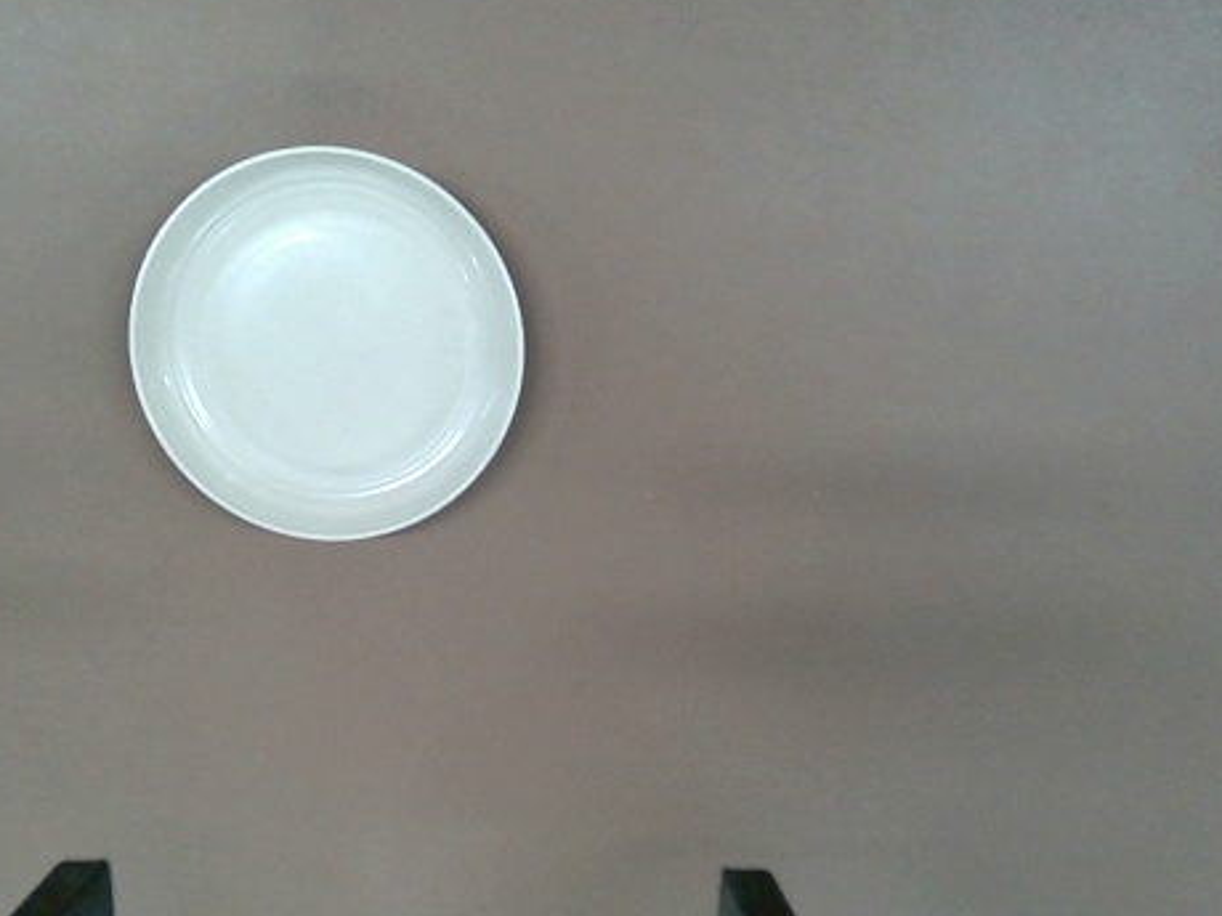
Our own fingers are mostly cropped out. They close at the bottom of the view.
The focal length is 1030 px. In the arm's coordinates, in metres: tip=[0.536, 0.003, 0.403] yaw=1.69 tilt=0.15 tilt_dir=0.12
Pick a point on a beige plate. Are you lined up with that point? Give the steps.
Beige plate: at (328, 343)
Spot straight below the gripper: (464, 437)
Gap right in the picture ~ -0.070 m
Gap up in the picture ~ 0.050 m
Picture right, in the arm's axes = (cos(yaw), sin(yaw)) = (cos(1.69), sin(1.69)) = (-0.119, 0.993)
Picture up, in the arm's axes = (-sin(yaw), cos(yaw)) = (-0.993, -0.119)
Move = gap right * picture right + gap up * picture up = -0.070 * (-0.119, 0.993) + 0.050 * (-0.993, -0.119) = (-0.041, -0.075) m
Target = tip + move = (0.536, 0.003) + (-0.041, -0.075) = (0.495, -0.072) m
Distance to move = sqrt((-0.041)**2 + (-0.075)**2) = 0.085 m
Lined up (within 0.02 m)? 0.085 >= 0.02, so no
